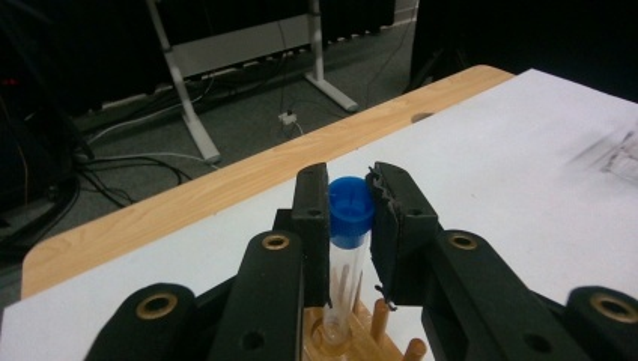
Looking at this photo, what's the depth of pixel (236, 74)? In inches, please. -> about 81.9 inches
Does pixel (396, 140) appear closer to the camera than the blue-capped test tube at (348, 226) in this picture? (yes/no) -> no
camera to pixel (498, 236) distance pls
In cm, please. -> about 32.3 centimeters
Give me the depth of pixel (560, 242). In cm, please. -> about 31.3 centimeters
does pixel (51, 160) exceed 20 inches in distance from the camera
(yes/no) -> yes
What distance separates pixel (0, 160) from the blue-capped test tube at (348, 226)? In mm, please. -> about 1437 millimeters
